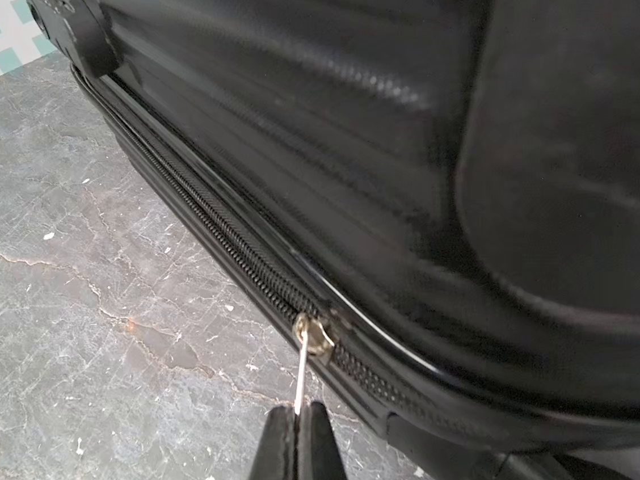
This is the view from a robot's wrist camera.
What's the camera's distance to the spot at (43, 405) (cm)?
Roughly 22.1cm.
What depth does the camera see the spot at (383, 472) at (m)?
Roughly 0.190m.
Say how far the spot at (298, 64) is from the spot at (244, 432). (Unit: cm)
Roughly 19.4cm.
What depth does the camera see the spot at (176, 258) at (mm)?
Roughly 278mm.
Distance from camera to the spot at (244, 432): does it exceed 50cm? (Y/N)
N.
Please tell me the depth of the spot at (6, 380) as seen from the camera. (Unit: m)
Roughly 0.231m.
